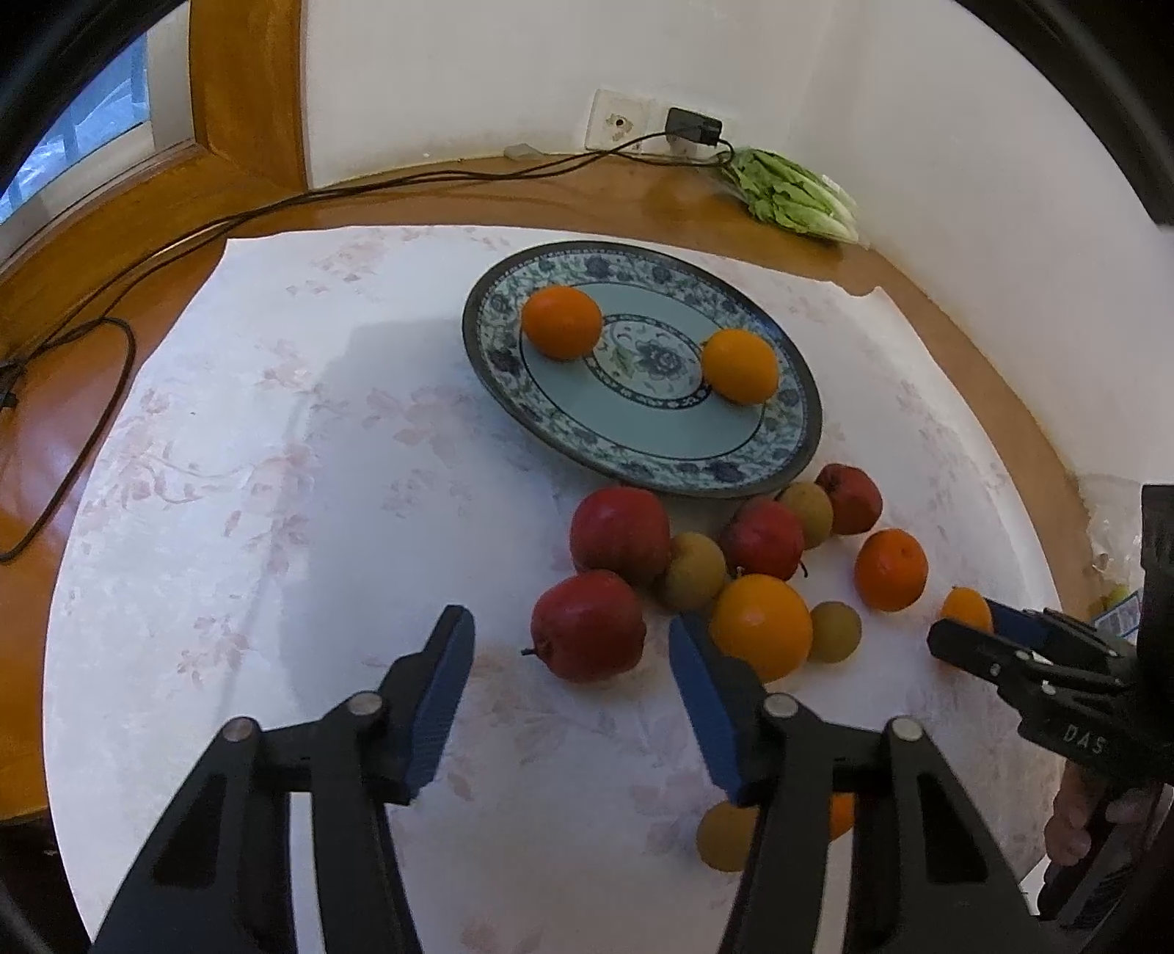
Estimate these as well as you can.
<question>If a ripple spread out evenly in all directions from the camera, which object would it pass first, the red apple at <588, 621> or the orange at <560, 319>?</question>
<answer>the red apple</answer>
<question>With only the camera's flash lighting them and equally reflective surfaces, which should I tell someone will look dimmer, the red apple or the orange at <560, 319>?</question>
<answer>the orange</answer>
